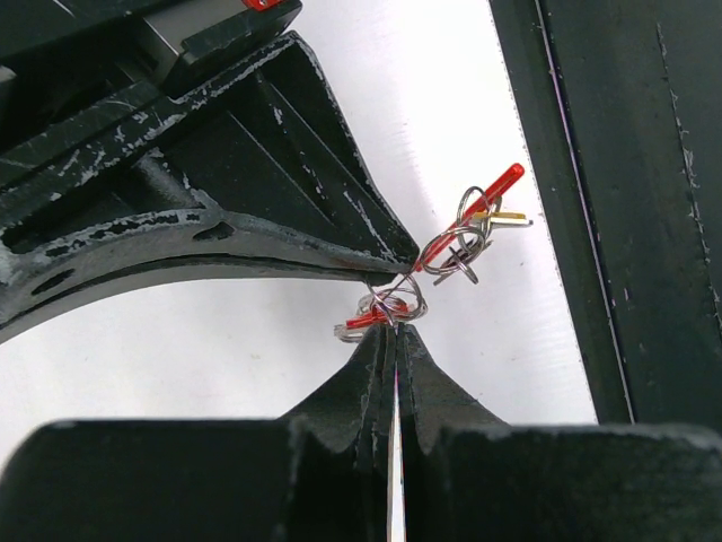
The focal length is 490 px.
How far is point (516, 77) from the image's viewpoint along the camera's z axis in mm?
306

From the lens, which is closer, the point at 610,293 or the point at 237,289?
the point at 610,293

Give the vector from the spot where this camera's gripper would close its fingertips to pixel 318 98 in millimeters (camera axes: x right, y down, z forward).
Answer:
(-23, -70, -3)

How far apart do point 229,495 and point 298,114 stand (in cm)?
13.4

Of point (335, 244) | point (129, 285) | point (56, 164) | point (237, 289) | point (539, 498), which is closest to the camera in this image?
point (539, 498)

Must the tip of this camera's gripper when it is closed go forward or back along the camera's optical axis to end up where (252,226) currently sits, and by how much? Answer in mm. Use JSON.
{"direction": "back", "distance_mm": 33}

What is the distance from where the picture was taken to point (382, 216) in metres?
0.162

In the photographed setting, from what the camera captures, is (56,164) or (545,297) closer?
(56,164)

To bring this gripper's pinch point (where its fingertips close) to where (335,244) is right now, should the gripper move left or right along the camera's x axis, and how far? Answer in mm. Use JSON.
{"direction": "left", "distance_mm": 18}

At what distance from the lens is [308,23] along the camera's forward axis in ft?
1.087

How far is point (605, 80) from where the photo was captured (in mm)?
293

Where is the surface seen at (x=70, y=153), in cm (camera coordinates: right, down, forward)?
(-5.0, -2.0, 8.8)

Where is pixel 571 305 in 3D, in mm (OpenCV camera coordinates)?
(141, 23, 316)

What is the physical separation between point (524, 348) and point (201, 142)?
0.266m

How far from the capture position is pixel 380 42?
0.322 meters

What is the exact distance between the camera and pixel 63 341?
41.6 cm

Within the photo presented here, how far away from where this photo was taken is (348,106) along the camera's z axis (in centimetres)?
33.3

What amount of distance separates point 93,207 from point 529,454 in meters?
0.096

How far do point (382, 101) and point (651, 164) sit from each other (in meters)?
0.177

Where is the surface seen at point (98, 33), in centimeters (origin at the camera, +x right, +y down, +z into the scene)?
(-4.7, -4.3, 9.3)

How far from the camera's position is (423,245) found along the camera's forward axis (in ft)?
1.095

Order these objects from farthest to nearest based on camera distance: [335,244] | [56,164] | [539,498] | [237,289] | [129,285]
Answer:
[237,289]
[335,244]
[129,285]
[56,164]
[539,498]

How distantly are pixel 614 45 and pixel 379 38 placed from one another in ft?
0.485

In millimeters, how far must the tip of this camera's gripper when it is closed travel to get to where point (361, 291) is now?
201

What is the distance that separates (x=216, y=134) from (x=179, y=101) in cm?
2.3

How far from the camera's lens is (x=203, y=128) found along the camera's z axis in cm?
12.7

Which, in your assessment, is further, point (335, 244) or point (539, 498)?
point (335, 244)
